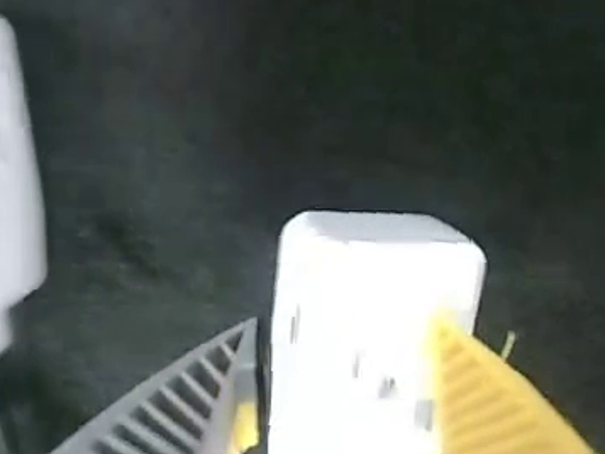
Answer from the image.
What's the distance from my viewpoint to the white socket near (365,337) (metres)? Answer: 0.113 meters
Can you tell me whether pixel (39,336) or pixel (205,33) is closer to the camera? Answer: pixel (205,33)
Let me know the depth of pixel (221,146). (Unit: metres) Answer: 0.117 meters
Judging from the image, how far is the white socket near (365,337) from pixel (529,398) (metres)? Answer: 0.024 meters
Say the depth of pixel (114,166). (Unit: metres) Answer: 0.119 meters
